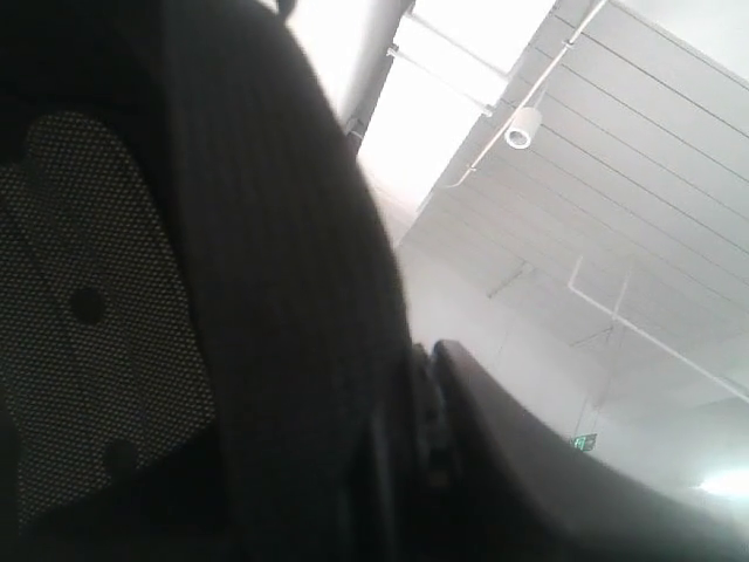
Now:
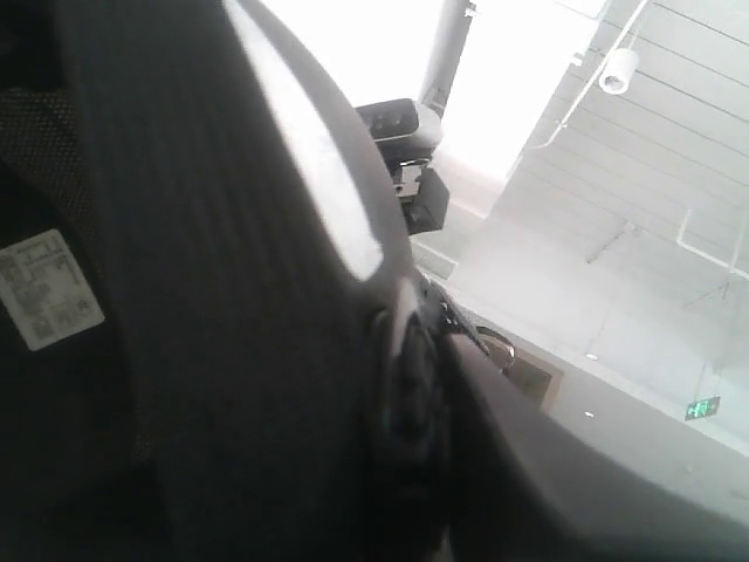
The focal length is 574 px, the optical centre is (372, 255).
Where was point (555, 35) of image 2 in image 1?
[468, 85]
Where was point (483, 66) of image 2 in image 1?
[400, 104]
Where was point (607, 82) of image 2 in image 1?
[512, 136]
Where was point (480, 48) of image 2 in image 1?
[398, 87]
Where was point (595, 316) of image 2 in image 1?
[490, 351]
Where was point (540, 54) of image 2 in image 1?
[453, 101]
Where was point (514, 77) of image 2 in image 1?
[428, 119]
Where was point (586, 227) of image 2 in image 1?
[489, 265]
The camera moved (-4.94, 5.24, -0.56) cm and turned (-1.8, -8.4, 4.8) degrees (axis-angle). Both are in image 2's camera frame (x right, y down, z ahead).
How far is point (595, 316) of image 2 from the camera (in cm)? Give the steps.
Same point in image 1: (490, 351)
Lens distortion: small
Corrected for the turn = (490, 351) rotated by (1.8, 8.4, -4.8) degrees = (588, 322)
Parallax in x = 588 - 595 = -7 px, too small to triangulate
Estimated depth ≈ 520.1 cm
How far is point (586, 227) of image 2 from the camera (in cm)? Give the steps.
Same point in image 1: (489, 265)
Lens distortion: small
Corrected for the turn = (489, 265) rotated by (1.8, 8.4, -4.8) degrees = (580, 233)
Parallax in x = 580 - 586 = -6 px, too small to triangulate
Estimated depth ≈ 524.1 cm
